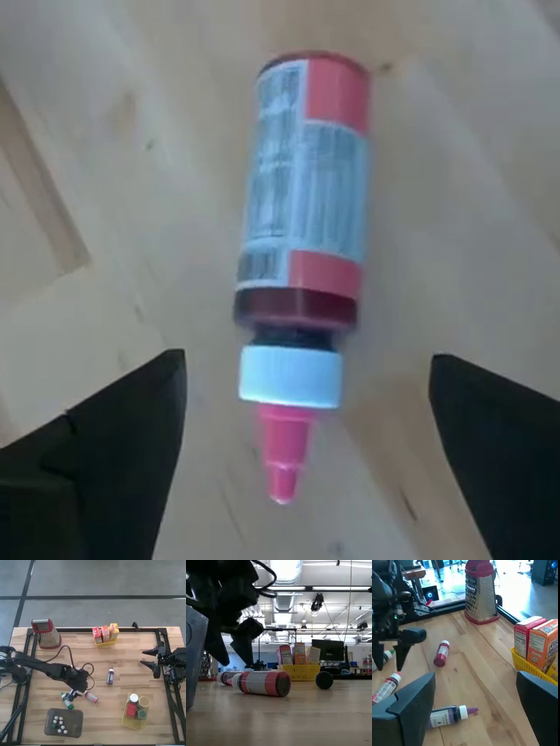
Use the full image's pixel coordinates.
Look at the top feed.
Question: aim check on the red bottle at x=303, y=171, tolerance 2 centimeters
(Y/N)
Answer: N

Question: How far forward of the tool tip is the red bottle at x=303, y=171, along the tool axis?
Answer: around 36 millimeters

